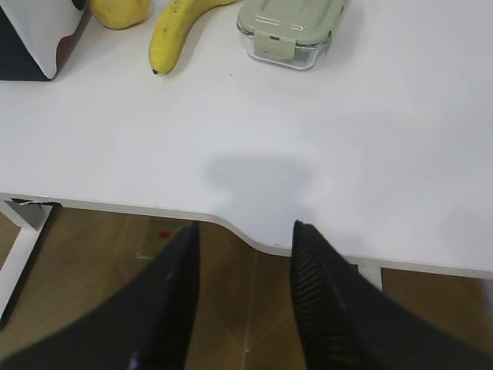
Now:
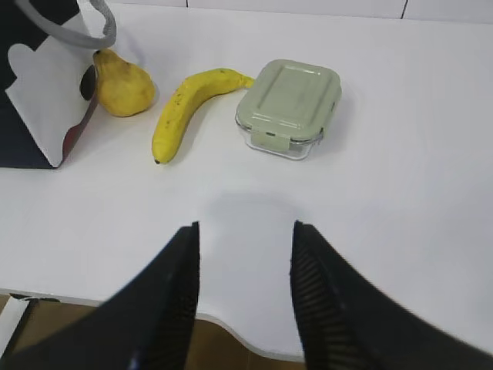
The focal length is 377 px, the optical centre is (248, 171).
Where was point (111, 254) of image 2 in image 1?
[112, 162]
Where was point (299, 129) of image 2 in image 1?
[305, 31]
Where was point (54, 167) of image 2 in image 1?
[49, 79]
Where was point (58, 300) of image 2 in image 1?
[60, 204]
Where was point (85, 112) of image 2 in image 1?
[78, 22]
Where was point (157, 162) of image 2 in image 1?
[155, 72]
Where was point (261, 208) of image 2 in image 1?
[264, 118]
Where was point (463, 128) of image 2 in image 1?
[478, 37]
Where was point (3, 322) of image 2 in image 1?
[14, 256]
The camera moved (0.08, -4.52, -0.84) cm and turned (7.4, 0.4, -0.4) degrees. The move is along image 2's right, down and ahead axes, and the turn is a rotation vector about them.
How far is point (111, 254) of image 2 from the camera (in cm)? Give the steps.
Same point in image 1: (112, 162)
Lens distortion: small
Corrected for the turn = (112, 162) rotated by (-7.4, -0.4, 0.4) degrees = (108, 210)
Parallax in y = 210 − 254 = -44 px
Pixels from centre = 210 − 171 = 39 px
Depth = (focal length × move down − pixels from centre × move ahead) / parallax = (377 × (-4.52) − 39 × (-0.84)) / (-44) = (-1704.04 − (-32.76)) / (-44) = -1671.28 / (-44) = 38.0 cm
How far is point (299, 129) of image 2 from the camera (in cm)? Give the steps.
Same point in image 1: (305, 31)
Lens distortion: small
Corrected for the turn = (305, 31) rotated by (-7.4, -0.4, 0.4) degrees = (301, 85)
Parallax in y = 85 − 129 = -44 px
Pixels from centre = 85 − 171 = -86 px
Depth = (focal length × move down − pixels from centre × move ahead) / parallax = (377 × (-4.52) − (-86) × (-0.84)) / (-44) = (-1704.04 − 72.24) / (-44) = -1776.28 / (-44) = 40.4 cm
